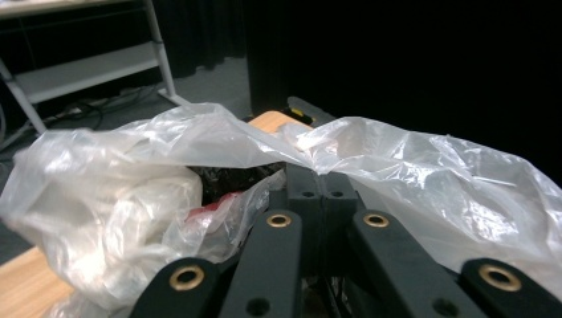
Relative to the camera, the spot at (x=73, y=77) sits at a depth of 151 centimeters.
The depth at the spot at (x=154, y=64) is 180 centimeters.
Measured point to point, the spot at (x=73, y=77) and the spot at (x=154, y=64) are 45 centimeters apart.
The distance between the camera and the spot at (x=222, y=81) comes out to 218 centimeters.
